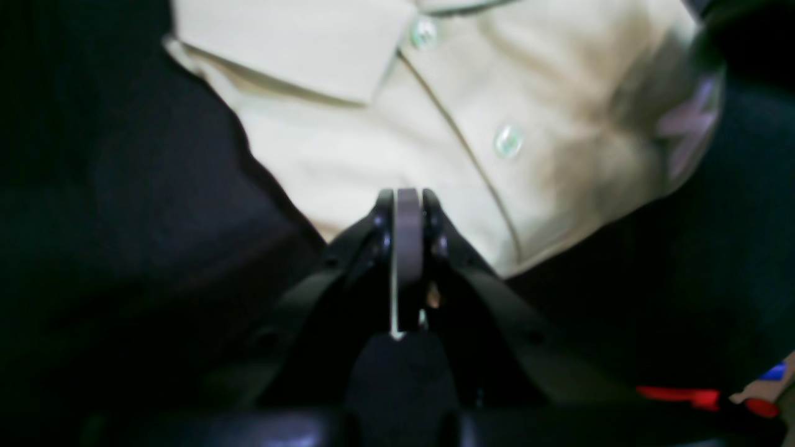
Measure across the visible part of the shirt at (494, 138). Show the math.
True size ≈ 24.9 cm
Opposite edges: (248, 138), (708, 138)
Size in the image = 708 - 248 = 460 px
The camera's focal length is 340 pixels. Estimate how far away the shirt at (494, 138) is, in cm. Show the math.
Distance from the camera = focal length × true size / size in the image = 340 × 24.9 / 460 = 18.4 cm
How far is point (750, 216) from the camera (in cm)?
19.6
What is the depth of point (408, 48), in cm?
17.2
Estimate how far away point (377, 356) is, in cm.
20.5
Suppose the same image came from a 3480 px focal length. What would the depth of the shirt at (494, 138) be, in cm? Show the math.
Distance from the camera = focal length × true size / size in the image = 3480 × 24.9 / 460 = 188.4 cm
